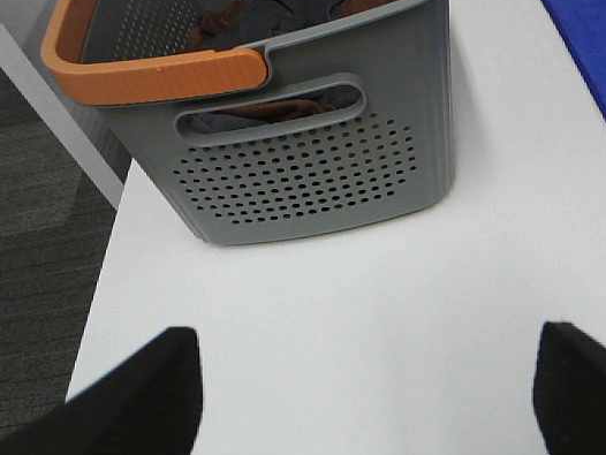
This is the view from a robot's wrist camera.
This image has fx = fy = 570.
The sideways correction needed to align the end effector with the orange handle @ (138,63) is 12 centimeters left.
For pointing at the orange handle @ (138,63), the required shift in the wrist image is up.
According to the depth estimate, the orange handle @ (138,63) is 32 centimeters from the camera.
